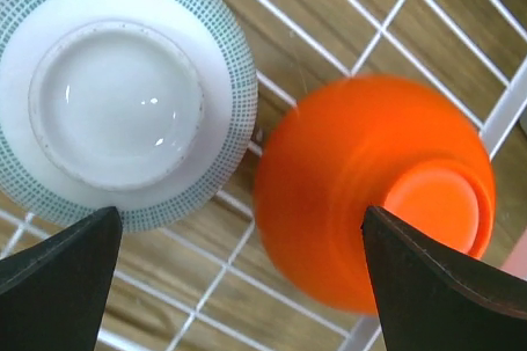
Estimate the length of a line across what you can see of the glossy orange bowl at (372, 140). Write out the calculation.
Real size ≈ 10.2 cm
Edges: (264, 245), (476, 132)
Apparent size = √((476 − 264)² + (245 − 132)²) = 240 px
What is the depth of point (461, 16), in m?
0.28
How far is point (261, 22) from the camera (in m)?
0.24
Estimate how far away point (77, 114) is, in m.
0.14
